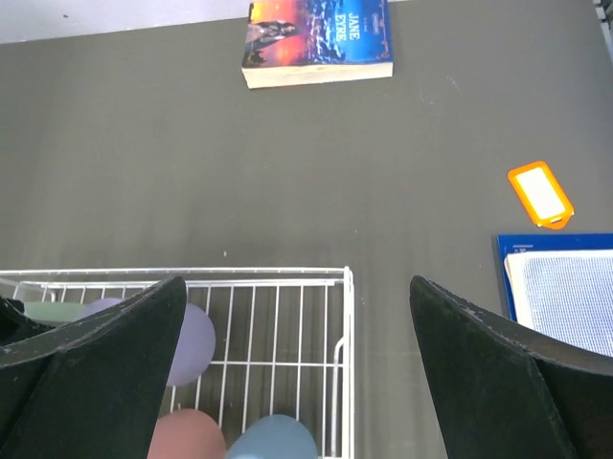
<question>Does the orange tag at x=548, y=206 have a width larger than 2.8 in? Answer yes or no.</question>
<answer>no</answer>
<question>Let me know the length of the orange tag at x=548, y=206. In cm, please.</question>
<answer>Estimated 8.6 cm.</answer>
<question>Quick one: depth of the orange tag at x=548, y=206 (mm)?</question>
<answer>Around 443 mm.</answer>
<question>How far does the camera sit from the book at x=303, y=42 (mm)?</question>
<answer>It's roughly 541 mm from the lens.</answer>
